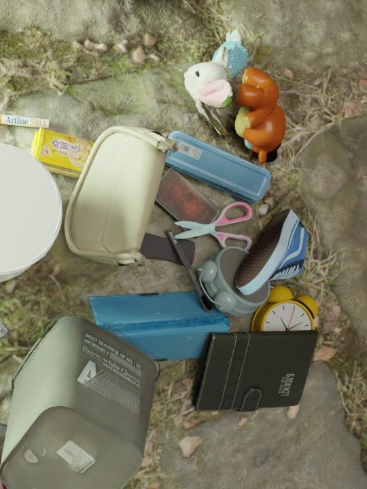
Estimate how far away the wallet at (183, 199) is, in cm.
112.4
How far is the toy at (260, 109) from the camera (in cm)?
113.0
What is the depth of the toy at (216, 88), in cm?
113.3
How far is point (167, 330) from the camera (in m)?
1.03
